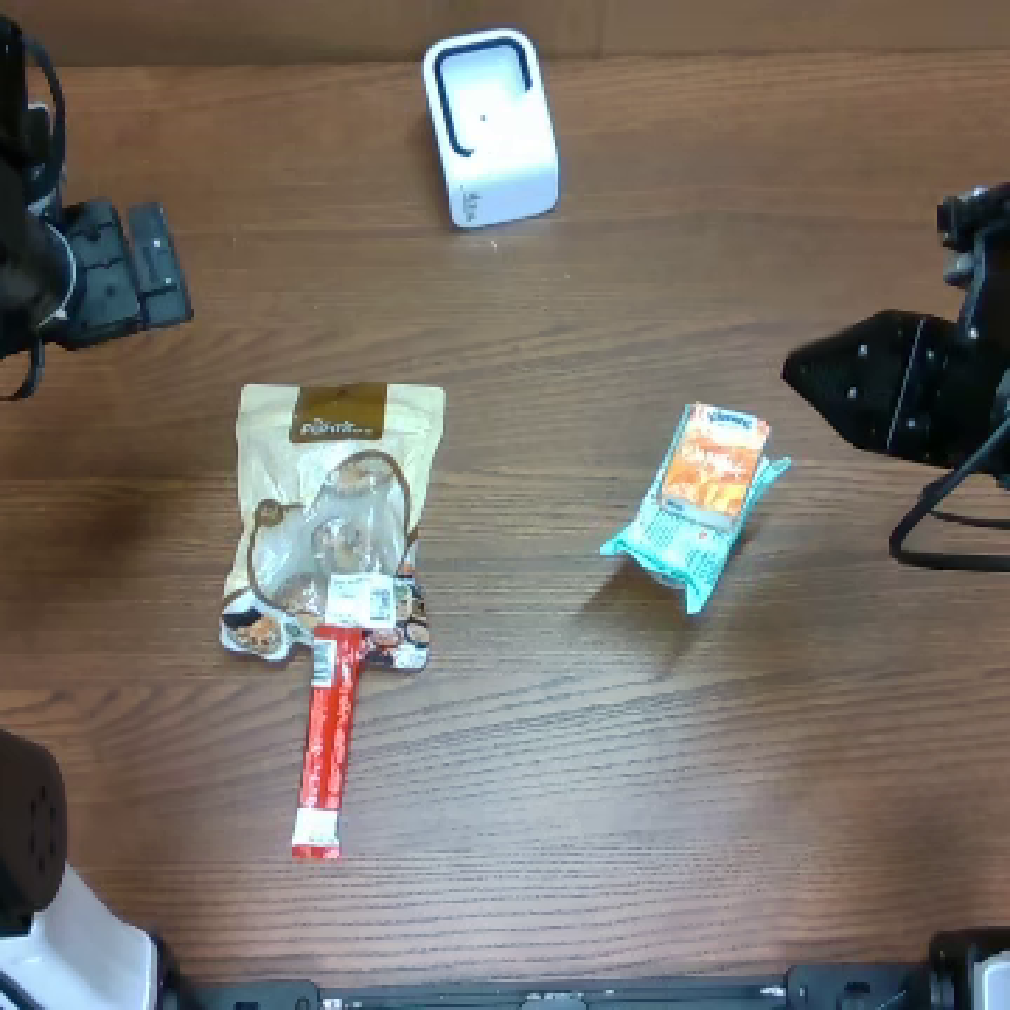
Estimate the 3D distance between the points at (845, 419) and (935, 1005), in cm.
33.0
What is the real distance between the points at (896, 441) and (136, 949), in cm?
46.0
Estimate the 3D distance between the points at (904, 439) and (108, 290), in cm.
40.5
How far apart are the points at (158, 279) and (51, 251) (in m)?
0.080
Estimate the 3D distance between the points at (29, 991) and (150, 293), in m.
0.351
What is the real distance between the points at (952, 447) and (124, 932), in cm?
47.8
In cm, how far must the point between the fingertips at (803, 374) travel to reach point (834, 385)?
1.7
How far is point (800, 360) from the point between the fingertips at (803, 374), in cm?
1.8
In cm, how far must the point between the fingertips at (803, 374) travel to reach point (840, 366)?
1.9
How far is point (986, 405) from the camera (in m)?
0.573
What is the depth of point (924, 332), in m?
0.583
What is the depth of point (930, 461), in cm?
60.7
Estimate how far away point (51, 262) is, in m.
0.612
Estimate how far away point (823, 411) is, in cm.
65.3
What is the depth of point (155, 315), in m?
0.685
